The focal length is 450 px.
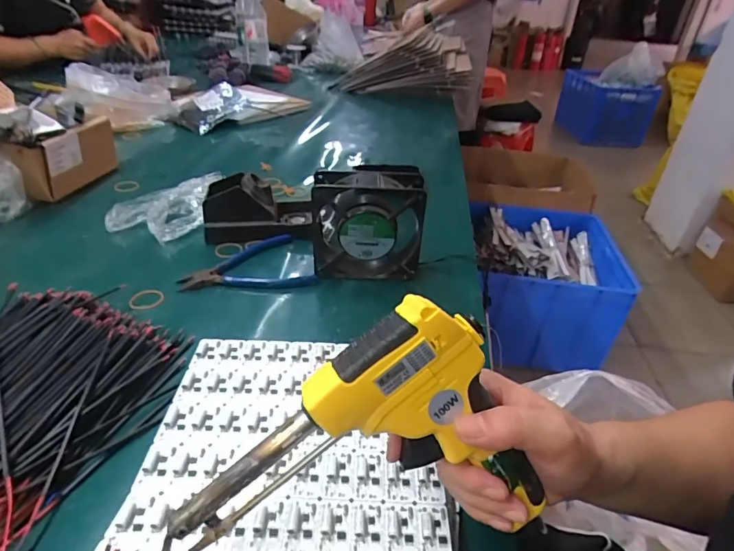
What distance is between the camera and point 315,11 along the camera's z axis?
1647 millimetres

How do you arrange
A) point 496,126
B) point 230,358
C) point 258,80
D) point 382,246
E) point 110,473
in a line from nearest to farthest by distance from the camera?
point 110,473
point 230,358
point 382,246
point 258,80
point 496,126

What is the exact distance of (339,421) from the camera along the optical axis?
0.217m

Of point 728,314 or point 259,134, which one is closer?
point 259,134

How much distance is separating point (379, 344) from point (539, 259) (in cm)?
144.0

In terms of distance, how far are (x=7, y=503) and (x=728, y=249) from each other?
265.8 cm

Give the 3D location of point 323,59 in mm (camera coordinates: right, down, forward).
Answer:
(-155, -763, 1605)

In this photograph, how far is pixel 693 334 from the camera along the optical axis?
1.839 metres

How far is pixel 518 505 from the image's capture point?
9.49 inches

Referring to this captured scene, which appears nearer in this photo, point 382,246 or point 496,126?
point 382,246

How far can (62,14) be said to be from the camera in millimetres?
1386

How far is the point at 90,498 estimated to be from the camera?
0.309 metres

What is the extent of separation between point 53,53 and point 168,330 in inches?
56.79

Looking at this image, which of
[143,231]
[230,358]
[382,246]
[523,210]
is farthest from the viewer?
[523,210]

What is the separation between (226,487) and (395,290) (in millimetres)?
328

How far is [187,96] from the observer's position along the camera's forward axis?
1.129 metres

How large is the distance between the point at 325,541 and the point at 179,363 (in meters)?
0.218

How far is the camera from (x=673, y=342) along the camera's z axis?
1793 mm

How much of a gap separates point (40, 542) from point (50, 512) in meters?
0.019

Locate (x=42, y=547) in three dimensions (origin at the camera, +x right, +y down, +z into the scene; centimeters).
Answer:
(-20.1, 16.9, 28.1)

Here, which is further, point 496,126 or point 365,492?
point 496,126

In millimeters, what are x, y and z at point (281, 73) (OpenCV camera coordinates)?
(-273, -646, 1456)

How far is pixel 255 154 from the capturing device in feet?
3.111
